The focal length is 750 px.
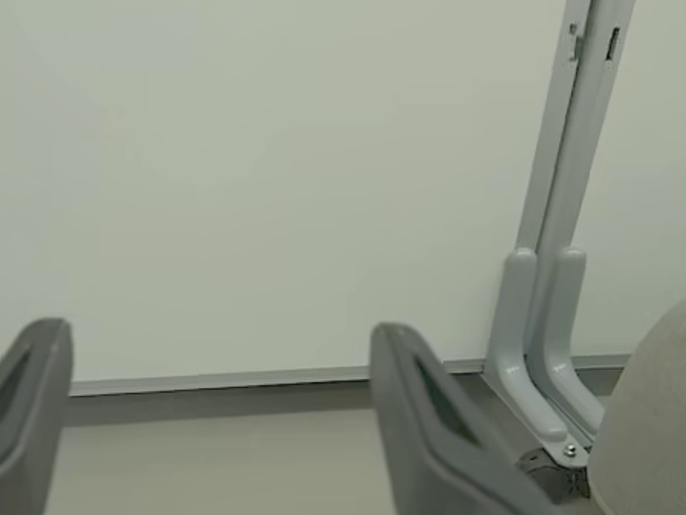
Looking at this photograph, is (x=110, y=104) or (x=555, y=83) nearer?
(x=110, y=104)

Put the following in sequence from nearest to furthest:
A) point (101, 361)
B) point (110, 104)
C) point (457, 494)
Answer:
point (457, 494) → point (110, 104) → point (101, 361)

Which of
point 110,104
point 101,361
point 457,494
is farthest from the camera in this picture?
point 101,361

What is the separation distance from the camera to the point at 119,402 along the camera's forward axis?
3.165 ft

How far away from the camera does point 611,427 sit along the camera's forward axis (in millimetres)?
724

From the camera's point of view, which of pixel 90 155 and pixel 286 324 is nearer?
pixel 90 155

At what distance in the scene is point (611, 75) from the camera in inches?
36.08

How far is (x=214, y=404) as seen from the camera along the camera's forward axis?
0.98m

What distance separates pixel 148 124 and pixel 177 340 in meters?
0.26

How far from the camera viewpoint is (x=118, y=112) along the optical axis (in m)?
0.76

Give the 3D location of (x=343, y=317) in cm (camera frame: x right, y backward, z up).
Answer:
(-0.1, -93.6, -7.3)

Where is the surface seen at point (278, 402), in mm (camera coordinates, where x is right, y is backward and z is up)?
(-86, -1010, -196)

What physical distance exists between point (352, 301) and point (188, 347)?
0.677 ft

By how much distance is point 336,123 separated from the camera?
0.84 meters

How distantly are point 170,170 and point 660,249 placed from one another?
2.070ft

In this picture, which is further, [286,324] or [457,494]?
[286,324]

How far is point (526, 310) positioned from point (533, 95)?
0.872 feet

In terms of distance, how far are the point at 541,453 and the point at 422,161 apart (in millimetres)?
357

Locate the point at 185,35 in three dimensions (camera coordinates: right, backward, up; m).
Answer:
(-0.157, -0.751, 0.223)

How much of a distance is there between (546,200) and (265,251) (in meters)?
0.34

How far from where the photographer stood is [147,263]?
83.0 cm

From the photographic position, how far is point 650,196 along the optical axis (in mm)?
996

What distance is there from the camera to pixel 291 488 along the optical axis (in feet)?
2.81
